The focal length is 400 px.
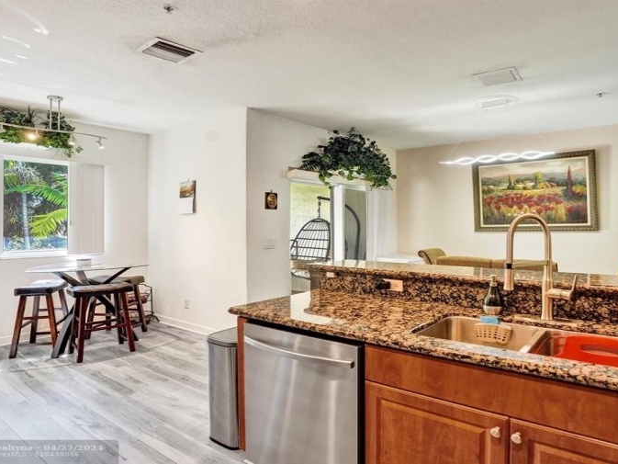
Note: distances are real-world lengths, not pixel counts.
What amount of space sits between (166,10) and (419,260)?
4.51 meters

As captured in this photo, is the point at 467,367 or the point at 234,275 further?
the point at 234,275

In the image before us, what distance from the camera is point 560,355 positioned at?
1457 mm

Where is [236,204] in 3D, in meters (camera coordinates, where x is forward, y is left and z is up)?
(4.31, 0.75, 0.29)

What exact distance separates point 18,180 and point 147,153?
1402 millimetres

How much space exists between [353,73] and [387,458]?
8.80ft

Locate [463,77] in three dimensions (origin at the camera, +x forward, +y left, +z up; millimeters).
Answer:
(3134, -1263, 1259)

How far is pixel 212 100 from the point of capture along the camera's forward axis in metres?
3.95

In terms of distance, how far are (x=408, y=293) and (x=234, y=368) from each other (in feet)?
3.31

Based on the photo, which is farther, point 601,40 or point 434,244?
point 434,244

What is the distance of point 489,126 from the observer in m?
4.65

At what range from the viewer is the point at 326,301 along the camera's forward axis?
6.89ft

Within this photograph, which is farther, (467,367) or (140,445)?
(140,445)

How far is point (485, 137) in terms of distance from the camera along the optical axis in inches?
207

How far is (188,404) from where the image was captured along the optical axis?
2.88m

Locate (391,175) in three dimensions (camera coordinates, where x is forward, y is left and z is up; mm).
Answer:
(5544, -1183, 794)

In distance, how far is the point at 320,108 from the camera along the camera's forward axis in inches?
163

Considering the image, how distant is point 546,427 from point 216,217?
3936 mm

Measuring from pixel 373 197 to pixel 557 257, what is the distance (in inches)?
104

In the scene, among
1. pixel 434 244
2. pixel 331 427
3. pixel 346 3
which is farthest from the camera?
pixel 434 244

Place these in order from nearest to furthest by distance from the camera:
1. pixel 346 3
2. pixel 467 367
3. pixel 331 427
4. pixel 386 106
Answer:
pixel 467 367, pixel 331 427, pixel 346 3, pixel 386 106

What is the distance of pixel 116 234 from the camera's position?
5.28m

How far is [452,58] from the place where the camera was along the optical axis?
2.77 m
